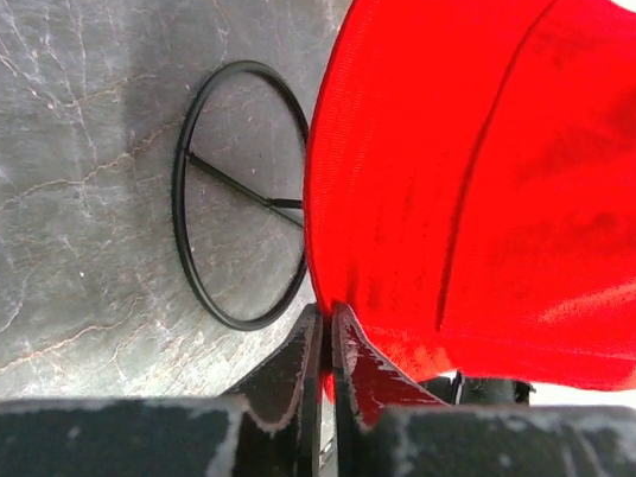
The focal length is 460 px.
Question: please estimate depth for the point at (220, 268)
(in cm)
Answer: 22.9 cm

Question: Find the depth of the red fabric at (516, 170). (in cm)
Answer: 16.5 cm

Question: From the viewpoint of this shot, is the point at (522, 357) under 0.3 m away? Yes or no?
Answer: Yes

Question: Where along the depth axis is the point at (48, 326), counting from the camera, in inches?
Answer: 5.8 in

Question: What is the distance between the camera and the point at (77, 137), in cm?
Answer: 15.4 cm

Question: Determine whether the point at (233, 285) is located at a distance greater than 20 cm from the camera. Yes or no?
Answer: Yes

